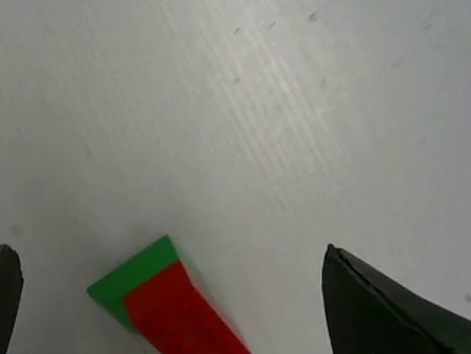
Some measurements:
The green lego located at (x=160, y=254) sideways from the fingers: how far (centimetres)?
1.0 centimetres left, roughly.

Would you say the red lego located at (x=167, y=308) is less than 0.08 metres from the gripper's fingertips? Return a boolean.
False

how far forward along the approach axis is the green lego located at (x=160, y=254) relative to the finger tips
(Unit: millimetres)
Approx. 66 millimetres.

